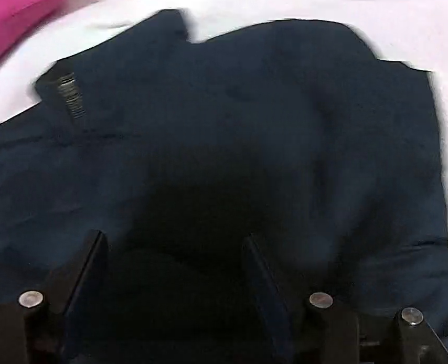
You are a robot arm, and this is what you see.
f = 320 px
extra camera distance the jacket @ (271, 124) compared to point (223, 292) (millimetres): 43
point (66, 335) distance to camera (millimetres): 68
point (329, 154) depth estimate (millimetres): 170
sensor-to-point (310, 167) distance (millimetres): 172
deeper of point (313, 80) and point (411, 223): point (313, 80)
